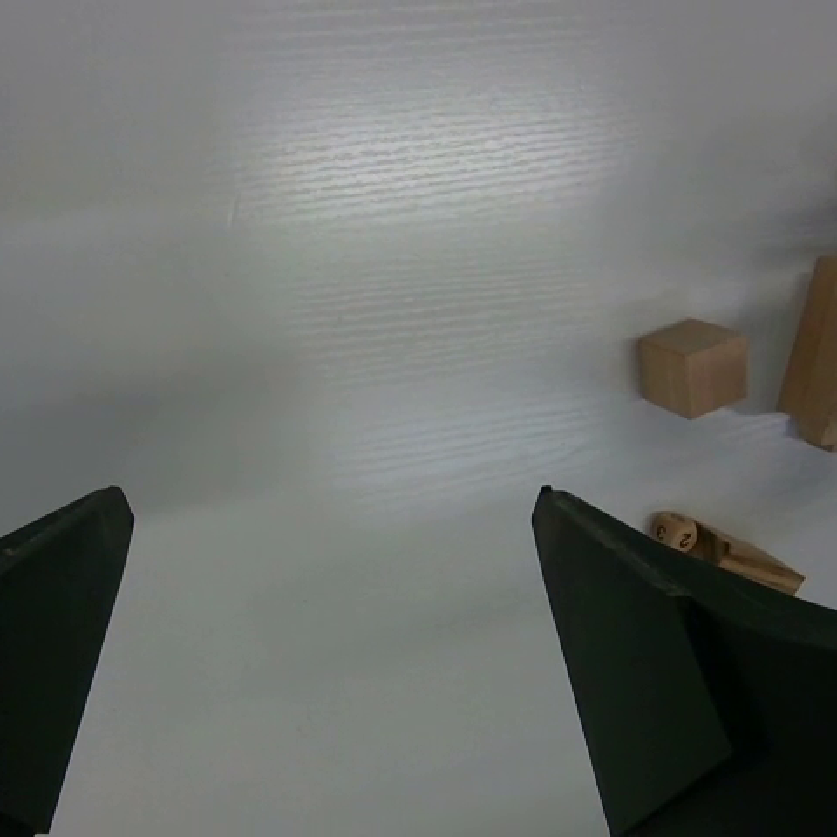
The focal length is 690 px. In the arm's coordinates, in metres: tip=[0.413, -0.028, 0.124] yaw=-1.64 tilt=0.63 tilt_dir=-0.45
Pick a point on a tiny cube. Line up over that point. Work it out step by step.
Tiny cube: at (691, 361)
Where the gripper would land: (259, 383)
Offset right in the image ≈ 0.169 m
Offset up in the image ≈ 0.003 m
Image right, in the arm's axes = (cos(yaw), sin(yaw)) = (cos(-1.64), sin(-1.64)) = (-0.069, -0.998)
Image up, in the arm's axes = (-sin(yaw), cos(yaw)) = (0.998, -0.069)
Move = offset right · image right + offset up · image up = 0.169 · (-0.069, -0.998) + 0.003 · (0.998, -0.069) = (-0.009, -0.169) m
Target = tip + move = (0.413, -0.028) + (-0.009, -0.169) = (0.404, -0.197) m
Distance to move = √((-0.009)² + (-0.169)²) = 0.169 m
Lined up before the move (within 0.02 m)? 0.169 ≥ 0.02, so no
